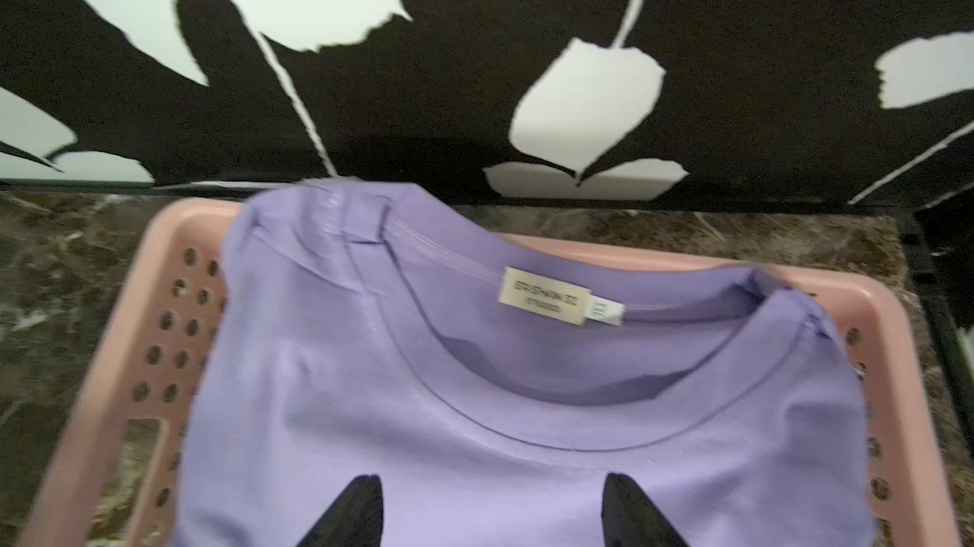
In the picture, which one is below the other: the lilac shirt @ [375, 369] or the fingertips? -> The fingertips.
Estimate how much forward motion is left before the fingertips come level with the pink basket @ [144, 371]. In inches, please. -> Approximately 2.5 inches.
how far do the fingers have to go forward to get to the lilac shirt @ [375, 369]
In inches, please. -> Approximately 2.5 inches.
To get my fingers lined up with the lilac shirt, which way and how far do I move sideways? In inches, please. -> 1.9 inches left.
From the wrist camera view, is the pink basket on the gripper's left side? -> Yes.
